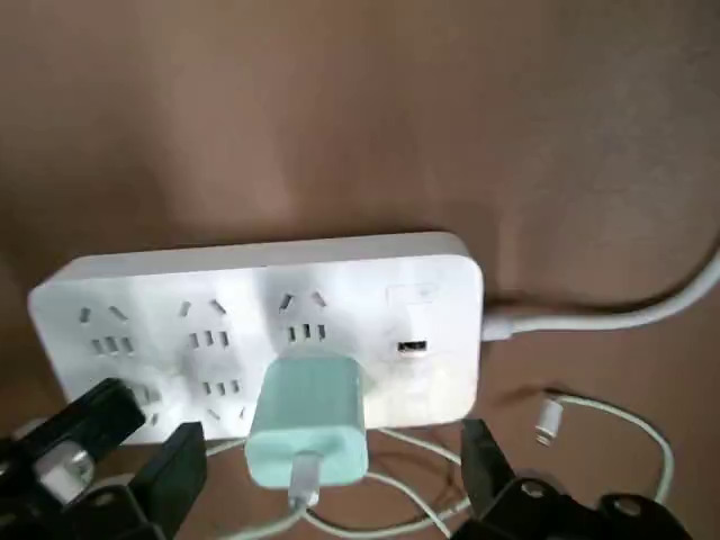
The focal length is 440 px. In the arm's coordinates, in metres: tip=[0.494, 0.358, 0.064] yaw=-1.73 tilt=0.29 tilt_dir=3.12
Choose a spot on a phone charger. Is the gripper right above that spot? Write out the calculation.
Phone charger: at (306, 417)
Where the gripper would land: (337, 424)
Error right in the picture ≈ -0.011 m
Error up in the picture ≈ 0.003 m
Picture right, in the arm's axes = (cos(yaw), sin(yaw)) = (cos(-1.73), sin(-1.73)) = (-0.159, -0.987)
Picture up, in the arm's axes = (-sin(yaw), cos(yaw)) = (0.987, -0.159)
Move = error right × picture right + error up × picture up = -0.011 × (-0.159, -0.987) + 0.003 × (0.987, -0.159) = (0.005, 0.010) m
Goal = tip + move = (0.494, 0.358) + (0.005, 0.010) = (0.499, 0.368) m
Distance to move = √(0.005² + 0.010²) = 0.011 m
Lined up (within 0.02 m)? 0.011 < 0.02, so yes
